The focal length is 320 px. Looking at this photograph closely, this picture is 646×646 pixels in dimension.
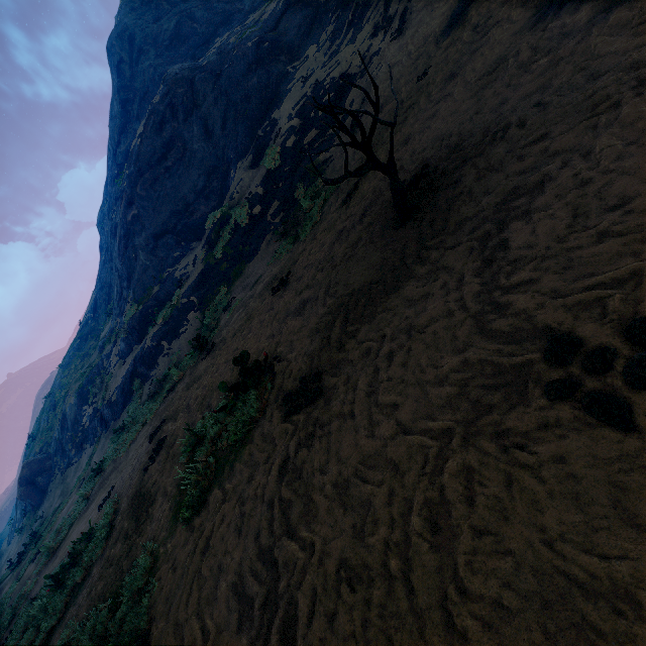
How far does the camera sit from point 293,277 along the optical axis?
787 cm

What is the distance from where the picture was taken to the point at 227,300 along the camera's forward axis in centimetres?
1363

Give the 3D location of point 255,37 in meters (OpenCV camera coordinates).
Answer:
(-3.54, -15.04, 17.03)

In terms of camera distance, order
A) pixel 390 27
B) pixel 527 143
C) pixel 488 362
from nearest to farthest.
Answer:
pixel 488 362 < pixel 527 143 < pixel 390 27

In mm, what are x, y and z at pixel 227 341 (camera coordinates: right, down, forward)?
(-2805, 549, 9500)

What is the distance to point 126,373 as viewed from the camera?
18609 mm

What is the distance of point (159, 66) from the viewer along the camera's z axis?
27656 mm

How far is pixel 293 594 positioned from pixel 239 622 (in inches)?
28.1

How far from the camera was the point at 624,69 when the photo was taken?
292cm

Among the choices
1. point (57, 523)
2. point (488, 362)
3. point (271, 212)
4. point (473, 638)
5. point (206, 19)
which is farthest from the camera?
point (206, 19)

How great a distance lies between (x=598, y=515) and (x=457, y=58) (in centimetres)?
830

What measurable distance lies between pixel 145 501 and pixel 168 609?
3639 millimetres

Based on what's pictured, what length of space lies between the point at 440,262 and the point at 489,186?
1.06m

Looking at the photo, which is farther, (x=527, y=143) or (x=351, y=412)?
(x=527, y=143)

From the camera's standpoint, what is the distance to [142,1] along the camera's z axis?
30.7 m

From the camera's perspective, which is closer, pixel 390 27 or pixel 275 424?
pixel 275 424

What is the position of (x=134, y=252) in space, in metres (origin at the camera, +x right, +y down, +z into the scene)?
(-13.13, -4.89, 22.53)

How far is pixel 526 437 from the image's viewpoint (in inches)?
70.7

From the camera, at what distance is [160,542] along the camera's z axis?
4789mm

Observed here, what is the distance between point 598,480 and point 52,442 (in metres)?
37.7

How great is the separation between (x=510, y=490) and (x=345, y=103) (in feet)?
43.2

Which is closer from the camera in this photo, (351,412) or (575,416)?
(575,416)

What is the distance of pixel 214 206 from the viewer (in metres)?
20.6
